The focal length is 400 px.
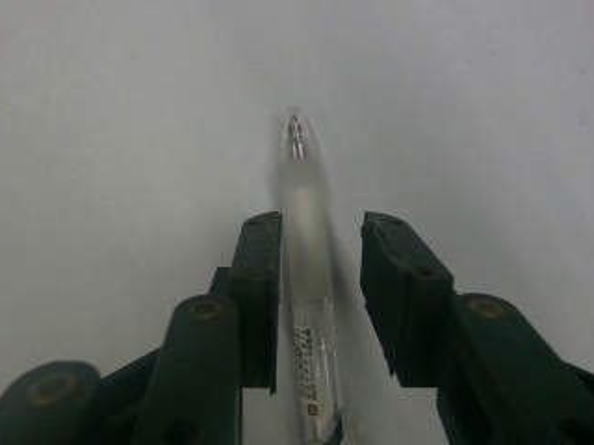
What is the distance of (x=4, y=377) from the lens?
0.361 feet

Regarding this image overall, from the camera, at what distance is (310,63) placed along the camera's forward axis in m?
0.12

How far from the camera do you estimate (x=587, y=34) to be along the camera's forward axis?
0.13 meters

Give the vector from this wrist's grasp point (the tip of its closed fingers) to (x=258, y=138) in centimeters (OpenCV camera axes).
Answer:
(-1.7, -3.2, 0.8)

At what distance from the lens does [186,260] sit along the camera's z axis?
0.382 feet

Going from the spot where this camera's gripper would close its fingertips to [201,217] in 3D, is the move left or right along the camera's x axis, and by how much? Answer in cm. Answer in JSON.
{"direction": "left", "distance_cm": 3.4}

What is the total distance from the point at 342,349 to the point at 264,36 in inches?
3.84

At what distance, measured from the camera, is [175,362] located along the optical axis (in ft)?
0.19

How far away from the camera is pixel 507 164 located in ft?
0.42

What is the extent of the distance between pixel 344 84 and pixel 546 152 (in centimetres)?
6.8

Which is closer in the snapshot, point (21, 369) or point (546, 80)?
point (21, 369)

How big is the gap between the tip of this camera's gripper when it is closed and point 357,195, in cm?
2.2

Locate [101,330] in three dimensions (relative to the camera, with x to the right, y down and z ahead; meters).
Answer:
(-0.056, 0.031, 0.113)

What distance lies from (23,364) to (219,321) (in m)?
0.08

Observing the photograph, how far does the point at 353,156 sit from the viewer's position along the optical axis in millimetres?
123

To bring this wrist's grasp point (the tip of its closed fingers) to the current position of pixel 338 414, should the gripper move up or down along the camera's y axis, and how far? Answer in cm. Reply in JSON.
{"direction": "down", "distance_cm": 3.9}

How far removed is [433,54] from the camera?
128 millimetres

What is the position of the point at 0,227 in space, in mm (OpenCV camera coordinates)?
(-85, 1, 112)

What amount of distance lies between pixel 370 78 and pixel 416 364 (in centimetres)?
8.8

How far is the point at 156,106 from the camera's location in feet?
0.39

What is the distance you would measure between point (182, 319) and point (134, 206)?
6.1cm

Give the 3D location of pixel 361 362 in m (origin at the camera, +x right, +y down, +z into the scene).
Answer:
(0.019, 0.041, 0.119)

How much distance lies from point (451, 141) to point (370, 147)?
0.085ft
